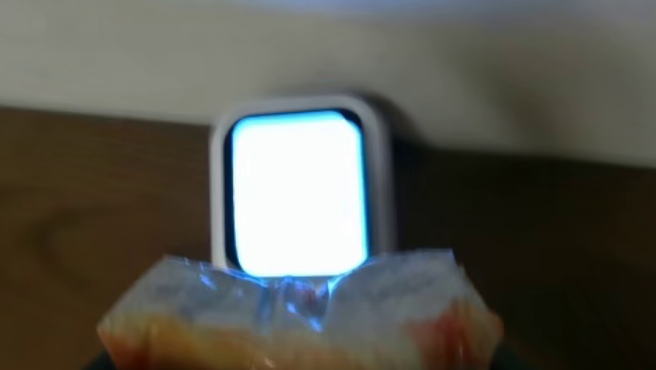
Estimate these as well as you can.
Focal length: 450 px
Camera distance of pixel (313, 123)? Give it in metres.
About 0.227 m.

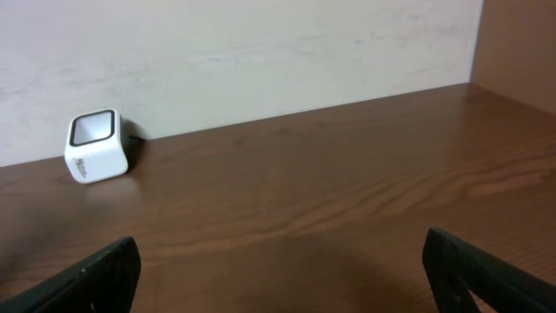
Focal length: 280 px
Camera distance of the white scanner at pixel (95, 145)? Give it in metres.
About 0.448 m.

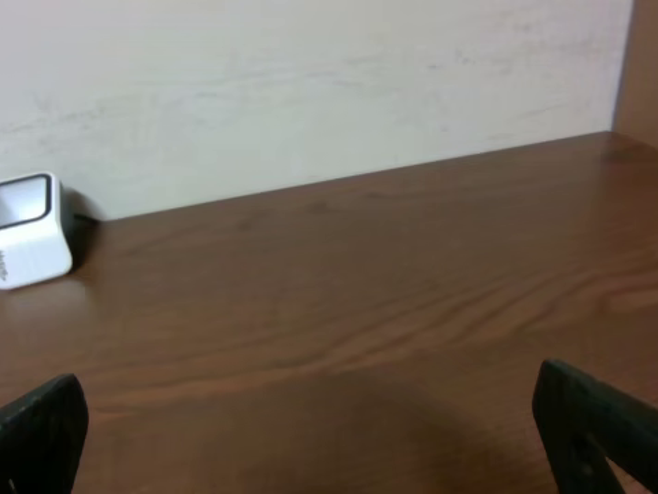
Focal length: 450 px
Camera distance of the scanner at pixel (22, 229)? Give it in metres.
About 0.431 m.

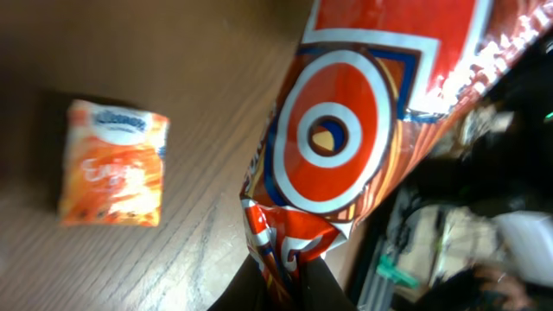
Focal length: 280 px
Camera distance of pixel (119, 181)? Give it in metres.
About 0.165 m.

